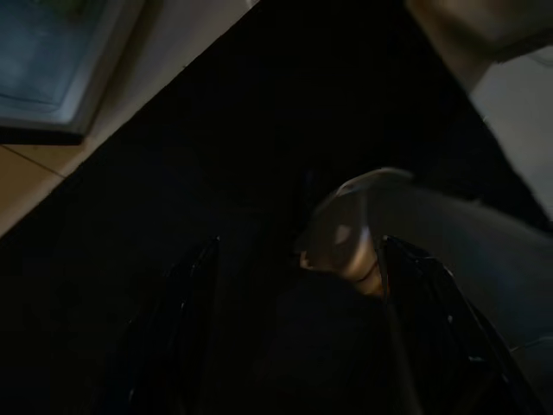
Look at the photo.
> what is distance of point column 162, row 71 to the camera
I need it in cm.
52.0 cm
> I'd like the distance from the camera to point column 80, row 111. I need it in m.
0.484 m
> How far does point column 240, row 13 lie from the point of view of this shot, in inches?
20.7 in
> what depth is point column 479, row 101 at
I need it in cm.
57.0 cm
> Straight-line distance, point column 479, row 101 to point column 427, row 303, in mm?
608 mm
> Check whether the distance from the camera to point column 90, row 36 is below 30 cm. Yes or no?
no
